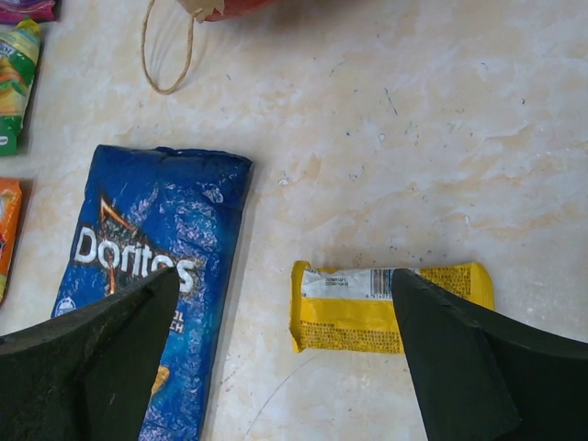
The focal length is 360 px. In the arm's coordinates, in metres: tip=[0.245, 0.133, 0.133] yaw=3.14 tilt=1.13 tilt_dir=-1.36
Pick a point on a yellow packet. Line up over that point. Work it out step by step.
Yellow packet: pixel (342, 308)
Spot straight below the gripper: (347, 283)
Gap right in the image ≈ -0.004 m
Gap up in the image ≈ -0.017 m
Image right, in the arm's axes = (cos(yaw), sin(yaw)) = (cos(3.14), sin(3.14)) = (-1.000, 0.002)
Image up, in the arm's axes = (-sin(yaw), cos(yaw)) = (-0.002, -1.000)
Move = gap right × image right + gap up × image up = -0.004 × (-1.000, 0.002) + (-0.017) × (-0.002, -1.000) = (0.004, 0.017) m
Target = tip + move = (0.245, 0.133) + (0.004, 0.017) = (0.249, 0.150) m
Length of the move = √(0.004² + 0.017²) = 0.017 m
Lined up already (within 0.02 m)? 0.017 < 0.02, so yes
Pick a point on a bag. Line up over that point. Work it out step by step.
Bag: pixel (162, 207)
Spot straight below the gripper: (347, 283)
Gap right in the image ≈ -0.146 m
Gap up in the image ≈ 0.061 m
Image right, in the arm's axes = (cos(yaw), sin(yaw)) = (cos(3.14), sin(3.14)) = (-1.000, 0.002)
Image up, in the arm's axes = (-sin(yaw), cos(yaw)) = (-0.002, -1.000)
Move = gap right × image right + gap up × image up = -0.146 × (-1.000, 0.002) + 0.061 × (-0.002, -1.000) = (0.146, -0.061) m
Target = tip + move = (0.245, 0.133) + (0.146, -0.061) = (0.391, 0.072) m
Length of the move = √(0.146² + (-0.061)²) = 0.158 m
Lined up already (within 0.02 m)? 0.158 ≥ 0.02, so no
